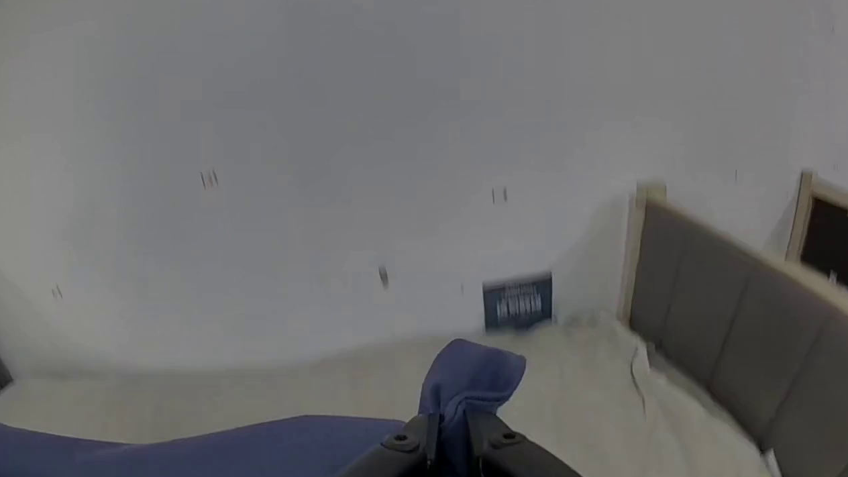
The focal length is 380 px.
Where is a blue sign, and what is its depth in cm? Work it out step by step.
Position in the image: (515, 302)
Edges: (483, 304), (552, 299)
Apparent size = √((552 - 483)² + (304 - 299)²) = 69 px
True size ≈ 17.4 cm
Depth = focal length · true size / apparent size = 380 · 17.4 / 69 = 95.8 cm
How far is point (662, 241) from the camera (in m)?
0.712
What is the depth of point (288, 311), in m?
0.808
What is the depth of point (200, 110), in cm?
61.4
